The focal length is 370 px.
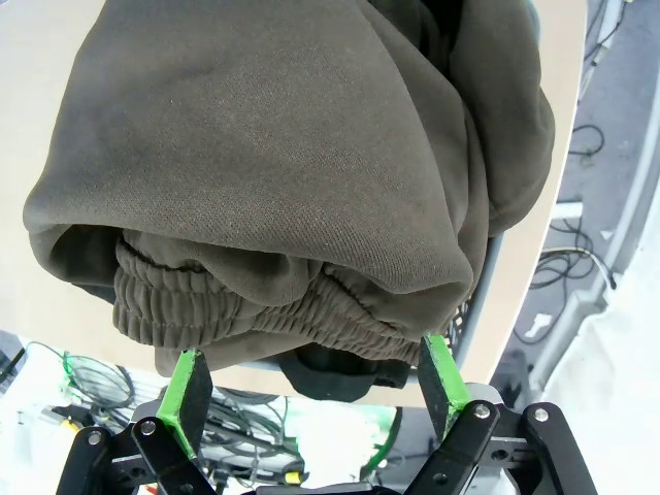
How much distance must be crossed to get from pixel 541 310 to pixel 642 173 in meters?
0.759

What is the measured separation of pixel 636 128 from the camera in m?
1.014

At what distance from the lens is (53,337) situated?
0.560 meters

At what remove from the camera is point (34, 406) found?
0.700m

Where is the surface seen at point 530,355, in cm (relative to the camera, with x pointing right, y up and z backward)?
(99.4, -49.0, -162.7)

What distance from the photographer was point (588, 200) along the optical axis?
3.965 ft

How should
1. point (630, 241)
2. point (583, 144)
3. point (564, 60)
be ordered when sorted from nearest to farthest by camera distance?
point (564, 60) → point (583, 144) → point (630, 241)

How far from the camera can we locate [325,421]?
0.753 m

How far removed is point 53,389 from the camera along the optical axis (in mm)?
772

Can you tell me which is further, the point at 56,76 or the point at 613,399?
the point at 613,399

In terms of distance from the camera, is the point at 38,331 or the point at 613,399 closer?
the point at 38,331

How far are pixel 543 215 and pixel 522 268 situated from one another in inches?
2.70

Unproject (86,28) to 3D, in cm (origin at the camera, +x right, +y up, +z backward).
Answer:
(-25.5, 23.8, -27.9)

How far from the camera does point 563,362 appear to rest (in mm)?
1498

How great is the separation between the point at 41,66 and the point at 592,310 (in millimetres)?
1895

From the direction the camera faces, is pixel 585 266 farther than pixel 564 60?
Yes

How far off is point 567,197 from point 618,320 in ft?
1.825

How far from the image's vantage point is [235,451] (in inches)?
36.04

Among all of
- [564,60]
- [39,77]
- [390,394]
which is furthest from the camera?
[390,394]

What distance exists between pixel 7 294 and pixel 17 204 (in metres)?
0.242

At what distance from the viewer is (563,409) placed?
1431mm

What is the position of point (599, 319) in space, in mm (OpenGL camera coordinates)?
(1165, -272, -1305)

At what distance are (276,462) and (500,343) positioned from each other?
75.2cm
